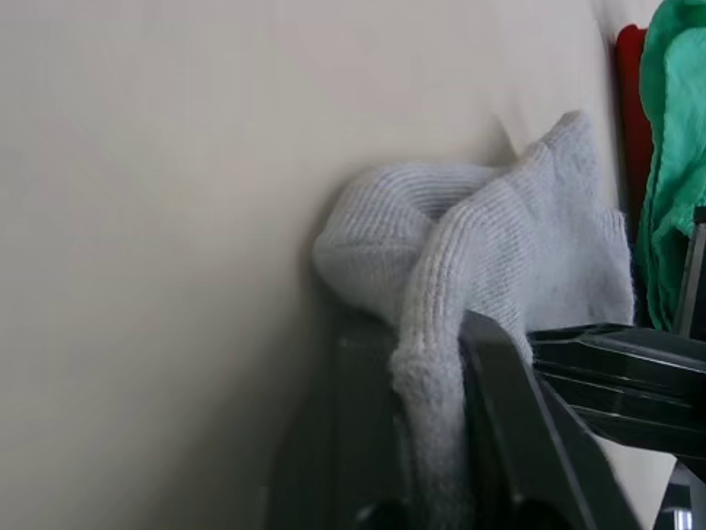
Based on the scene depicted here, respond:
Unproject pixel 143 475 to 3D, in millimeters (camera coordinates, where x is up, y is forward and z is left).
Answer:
(-26, 69, 25)

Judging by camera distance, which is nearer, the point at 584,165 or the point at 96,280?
the point at 96,280

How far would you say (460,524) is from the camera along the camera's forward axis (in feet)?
0.198

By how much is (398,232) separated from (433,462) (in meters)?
0.037

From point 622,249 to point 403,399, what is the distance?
131 millimetres

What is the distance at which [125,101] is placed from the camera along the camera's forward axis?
0.232ft

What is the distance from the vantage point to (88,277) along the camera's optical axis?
66 millimetres

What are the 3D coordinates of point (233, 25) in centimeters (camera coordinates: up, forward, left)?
(3.6, 8.6, 1.8)

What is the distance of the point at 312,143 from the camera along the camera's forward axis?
0.101m

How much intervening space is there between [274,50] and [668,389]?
115 millimetres

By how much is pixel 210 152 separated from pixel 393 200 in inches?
1.21

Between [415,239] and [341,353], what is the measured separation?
0.087ft

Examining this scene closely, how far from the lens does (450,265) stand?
0.256 ft

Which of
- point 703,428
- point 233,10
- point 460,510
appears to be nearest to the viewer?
point 460,510

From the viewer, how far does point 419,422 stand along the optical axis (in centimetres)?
6.4

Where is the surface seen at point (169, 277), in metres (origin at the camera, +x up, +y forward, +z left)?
(-0.002, 0.074, 0.024)

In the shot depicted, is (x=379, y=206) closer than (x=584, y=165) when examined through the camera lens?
Yes

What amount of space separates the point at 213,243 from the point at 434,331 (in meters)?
0.033

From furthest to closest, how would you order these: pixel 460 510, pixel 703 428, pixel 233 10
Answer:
pixel 703 428 > pixel 233 10 > pixel 460 510

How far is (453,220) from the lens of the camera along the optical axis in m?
0.090

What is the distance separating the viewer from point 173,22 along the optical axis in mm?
77

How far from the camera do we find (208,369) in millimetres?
77
